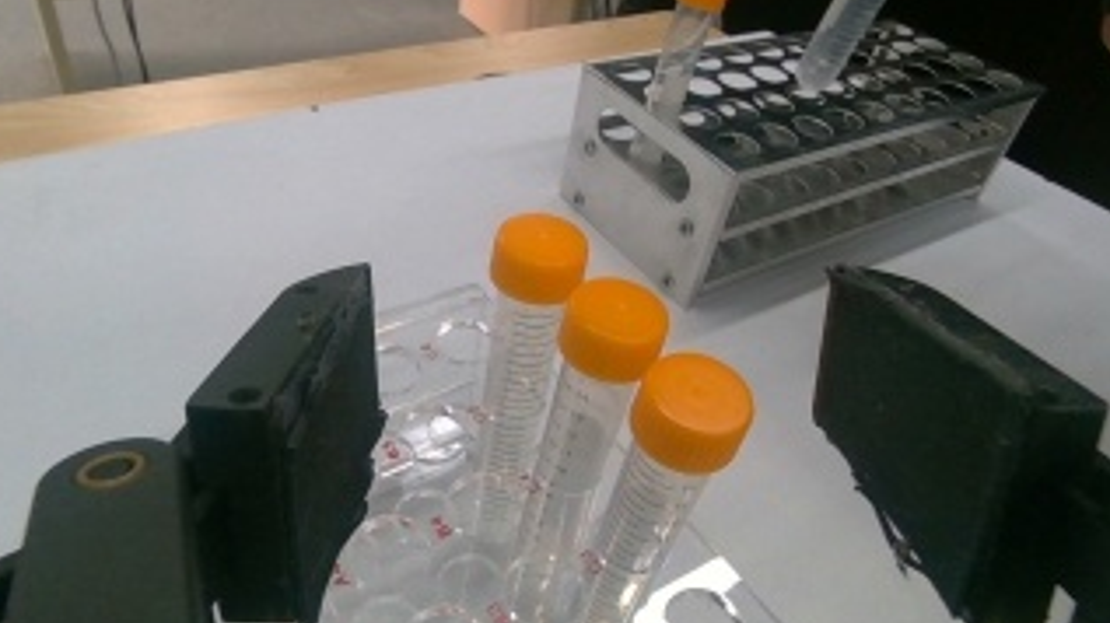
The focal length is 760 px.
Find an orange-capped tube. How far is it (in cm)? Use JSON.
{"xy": [695, 400], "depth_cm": 13.6}
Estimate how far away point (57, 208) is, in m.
0.345
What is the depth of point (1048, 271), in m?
0.408
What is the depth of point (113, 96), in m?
0.466
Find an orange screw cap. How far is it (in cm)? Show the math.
Location: (540, 250)
Opposite edges: (491, 259), (586, 259)
Span in the image = 586 - 491 = 95 px
True span ~ 2.0 cm
Distance = focal length * true span / span in the image = 760 * 2.0 / 95 = 16.0 cm
